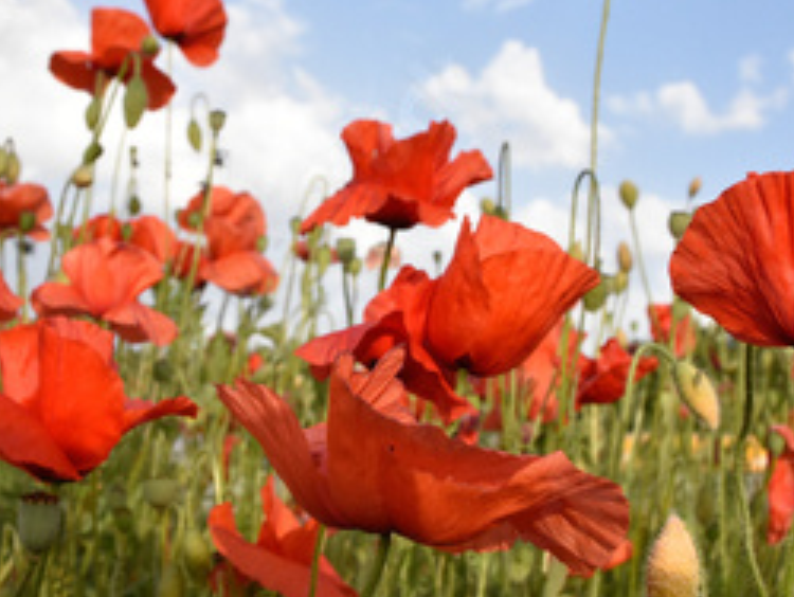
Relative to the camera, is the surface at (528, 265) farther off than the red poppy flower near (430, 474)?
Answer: Yes
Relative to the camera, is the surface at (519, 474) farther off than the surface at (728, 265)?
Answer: No
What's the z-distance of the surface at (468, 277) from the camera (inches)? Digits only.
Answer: 12.0
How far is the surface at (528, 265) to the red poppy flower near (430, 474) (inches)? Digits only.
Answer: 2.9
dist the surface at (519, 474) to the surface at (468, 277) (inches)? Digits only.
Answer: 3.0
